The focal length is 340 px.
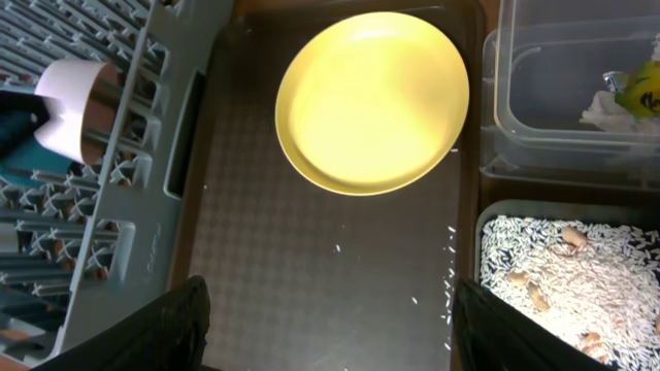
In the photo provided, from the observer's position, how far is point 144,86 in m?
0.335

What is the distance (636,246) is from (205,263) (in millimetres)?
377

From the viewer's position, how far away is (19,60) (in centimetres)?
43.3

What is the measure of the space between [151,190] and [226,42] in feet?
0.659

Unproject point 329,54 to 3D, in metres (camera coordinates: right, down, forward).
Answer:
(0.003, -0.138, 0.355)

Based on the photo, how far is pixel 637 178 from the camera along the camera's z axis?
0.806 feet

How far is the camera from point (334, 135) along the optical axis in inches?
13.35

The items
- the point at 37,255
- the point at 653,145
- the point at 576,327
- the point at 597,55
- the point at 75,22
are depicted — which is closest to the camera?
the point at 653,145

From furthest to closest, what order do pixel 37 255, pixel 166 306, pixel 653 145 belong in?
pixel 37 255
pixel 653 145
pixel 166 306

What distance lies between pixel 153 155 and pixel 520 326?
0.359 meters

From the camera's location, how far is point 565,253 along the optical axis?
25.4cm

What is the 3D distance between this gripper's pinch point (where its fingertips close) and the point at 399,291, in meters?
0.214

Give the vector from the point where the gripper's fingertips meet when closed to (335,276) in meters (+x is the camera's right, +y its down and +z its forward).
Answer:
(0.008, 0.051, 0.217)

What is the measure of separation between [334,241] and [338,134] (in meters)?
0.106

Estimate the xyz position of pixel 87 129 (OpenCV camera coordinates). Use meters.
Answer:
(-0.229, -0.052, 0.317)

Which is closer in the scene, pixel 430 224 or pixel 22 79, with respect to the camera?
pixel 430 224

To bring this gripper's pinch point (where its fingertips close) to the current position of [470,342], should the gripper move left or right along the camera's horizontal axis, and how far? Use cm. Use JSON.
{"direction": "right", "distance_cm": 3.7}

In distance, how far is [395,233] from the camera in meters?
0.301

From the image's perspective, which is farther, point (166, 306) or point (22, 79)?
point (22, 79)

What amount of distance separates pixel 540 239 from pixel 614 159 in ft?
0.248

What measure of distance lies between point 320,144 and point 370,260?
0.408ft

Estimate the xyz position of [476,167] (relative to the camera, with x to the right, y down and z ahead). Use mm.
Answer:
(129, -14, 287)

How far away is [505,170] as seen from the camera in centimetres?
28.0

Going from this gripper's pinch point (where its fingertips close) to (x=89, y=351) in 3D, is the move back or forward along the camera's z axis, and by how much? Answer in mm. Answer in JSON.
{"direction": "back", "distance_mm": 39}

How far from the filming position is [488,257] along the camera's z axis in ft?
0.888

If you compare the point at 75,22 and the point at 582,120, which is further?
the point at 75,22

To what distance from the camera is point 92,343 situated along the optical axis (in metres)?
0.058
